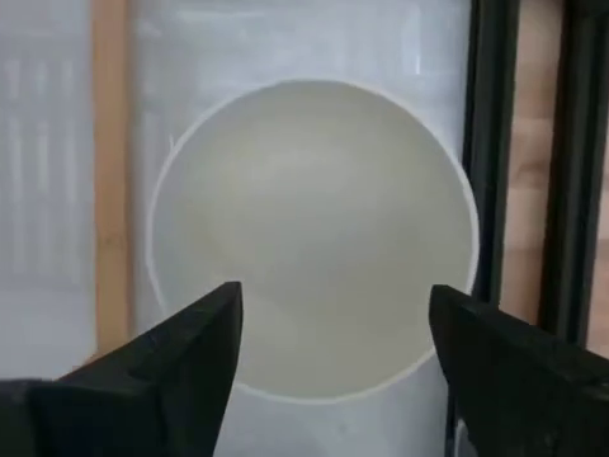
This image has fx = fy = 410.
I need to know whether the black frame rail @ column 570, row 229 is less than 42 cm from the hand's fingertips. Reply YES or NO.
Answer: YES
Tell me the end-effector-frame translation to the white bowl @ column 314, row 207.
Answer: left 0.2 cm; down 2.7 cm; forward 16.7 cm
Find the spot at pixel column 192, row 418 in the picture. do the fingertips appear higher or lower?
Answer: higher
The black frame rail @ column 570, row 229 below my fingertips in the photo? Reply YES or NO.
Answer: NO
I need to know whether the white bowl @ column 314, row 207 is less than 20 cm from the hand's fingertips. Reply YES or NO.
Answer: YES
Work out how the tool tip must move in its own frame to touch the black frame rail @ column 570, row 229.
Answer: right 14.9 cm; down 2.8 cm; forward 12.9 cm
